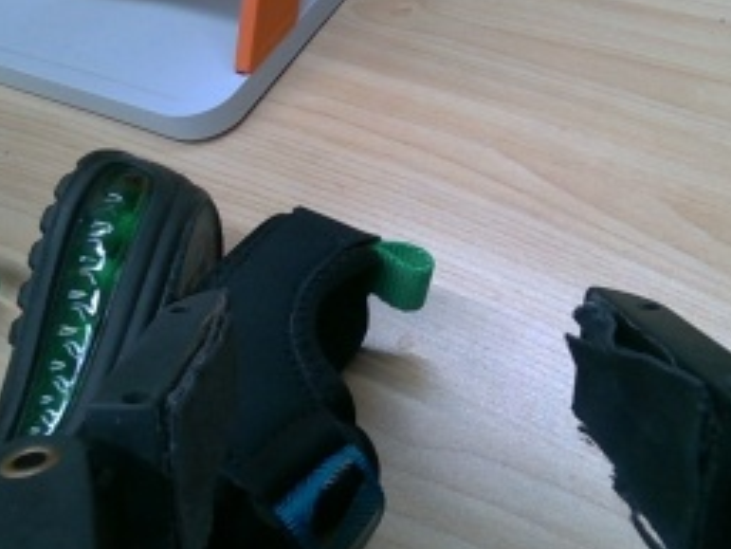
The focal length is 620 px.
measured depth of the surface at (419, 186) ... 22 cm.
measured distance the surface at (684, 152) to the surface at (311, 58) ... 15 cm.
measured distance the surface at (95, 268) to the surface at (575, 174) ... 16 cm.
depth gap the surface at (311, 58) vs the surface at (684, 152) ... 5 cm.
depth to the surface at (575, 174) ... 22 cm.
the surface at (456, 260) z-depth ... 21 cm.
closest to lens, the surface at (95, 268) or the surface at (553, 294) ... The surface at (95, 268).
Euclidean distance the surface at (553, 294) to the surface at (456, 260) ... 3 cm.
